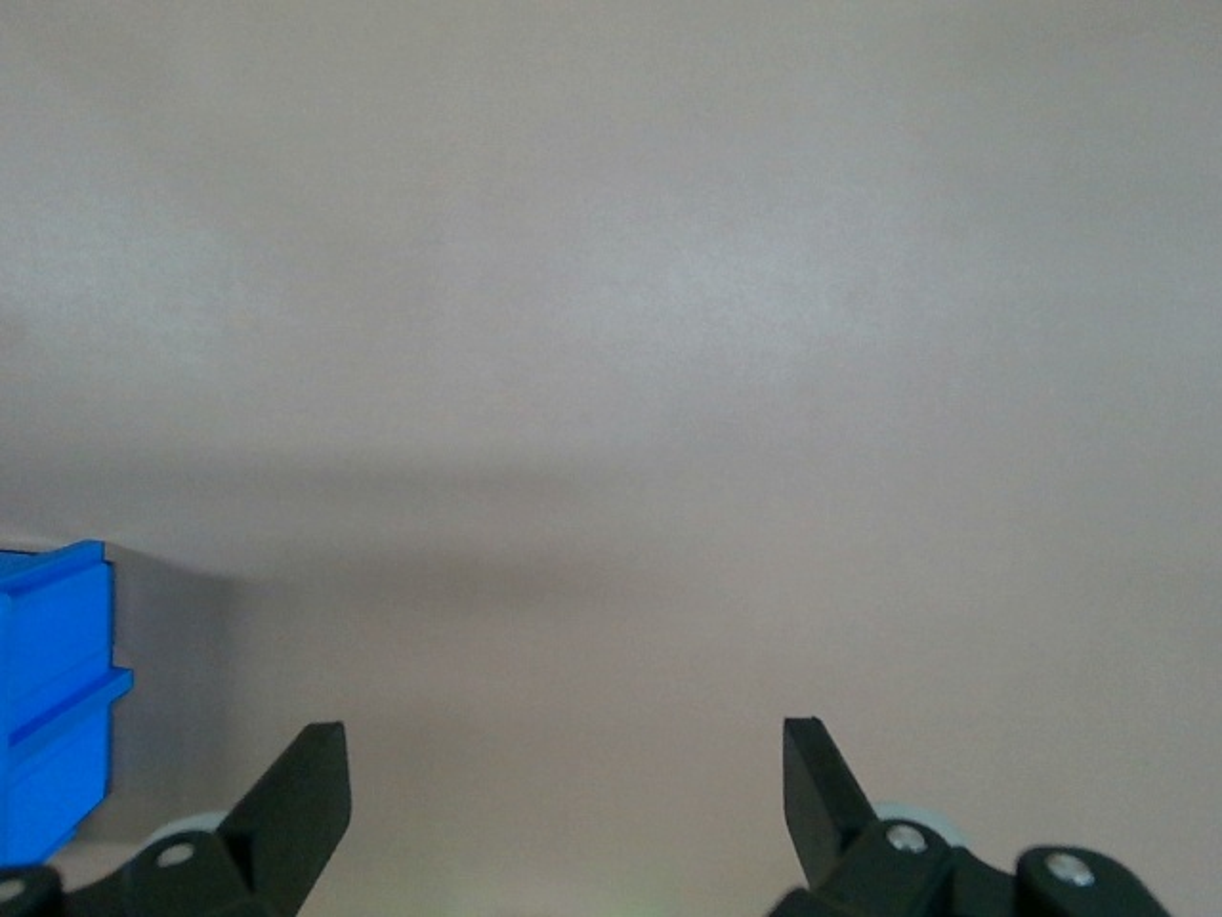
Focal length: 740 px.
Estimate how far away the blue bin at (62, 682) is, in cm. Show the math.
Real span ≈ 24.1 cm
Edge pixels: (65, 549), (65, 841)
Span in pixels = 841 - 549 = 292 px
Depth = focal length × real span / span in pixels = 740 × 24.1 / 292 = 61.1 cm
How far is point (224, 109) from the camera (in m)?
0.596
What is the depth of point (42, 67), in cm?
59.0
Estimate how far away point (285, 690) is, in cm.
66.7
